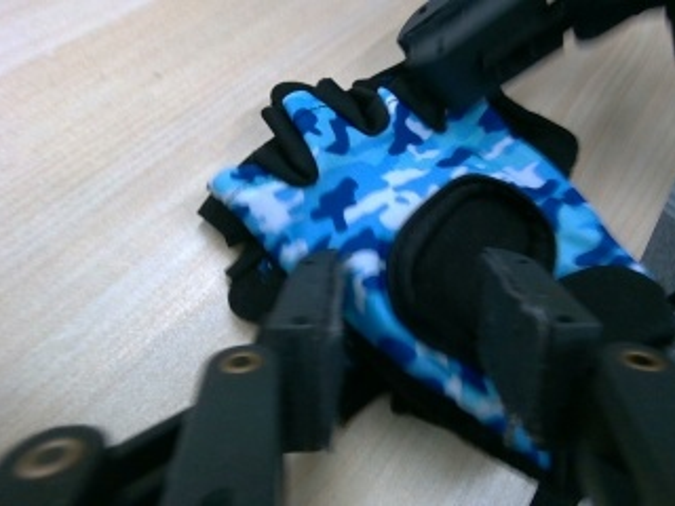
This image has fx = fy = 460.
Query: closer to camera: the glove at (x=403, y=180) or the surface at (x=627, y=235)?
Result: the glove at (x=403, y=180)
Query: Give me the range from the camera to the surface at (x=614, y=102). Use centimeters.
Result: 18.9 cm
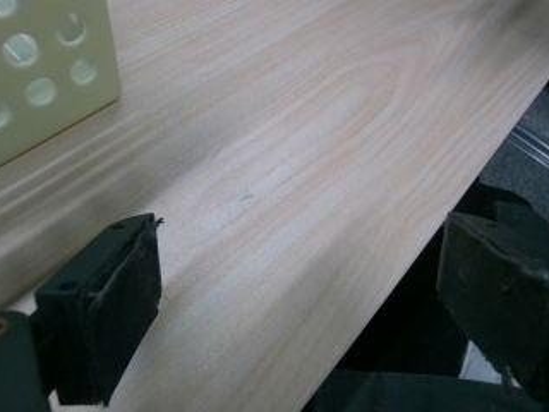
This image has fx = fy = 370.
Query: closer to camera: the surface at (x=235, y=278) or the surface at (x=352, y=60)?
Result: the surface at (x=235, y=278)
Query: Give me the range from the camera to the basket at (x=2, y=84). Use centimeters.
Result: 10.1 cm
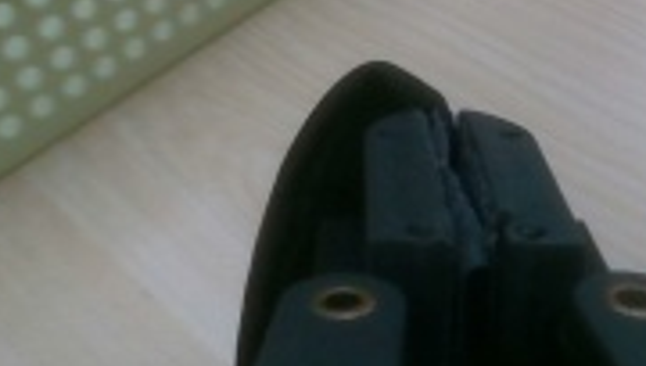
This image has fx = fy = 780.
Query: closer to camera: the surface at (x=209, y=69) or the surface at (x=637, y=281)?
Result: the surface at (x=637, y=281)
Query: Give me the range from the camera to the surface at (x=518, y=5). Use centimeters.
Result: 36.9 cm
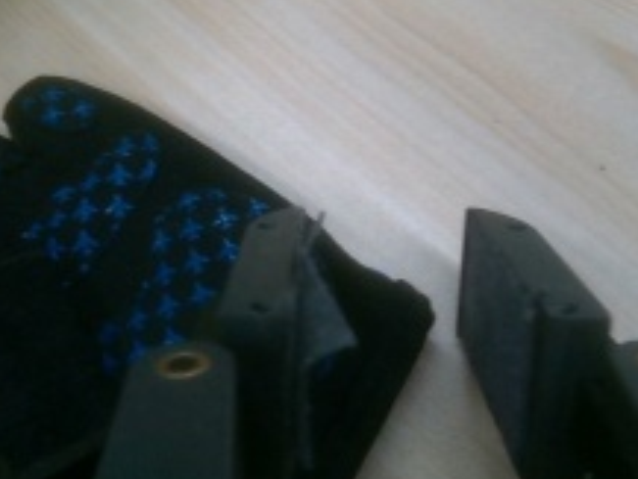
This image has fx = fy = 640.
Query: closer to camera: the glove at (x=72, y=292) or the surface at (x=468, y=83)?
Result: the glove at (x=72, y=292)
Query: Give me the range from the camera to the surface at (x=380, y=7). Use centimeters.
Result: 14.3 cm
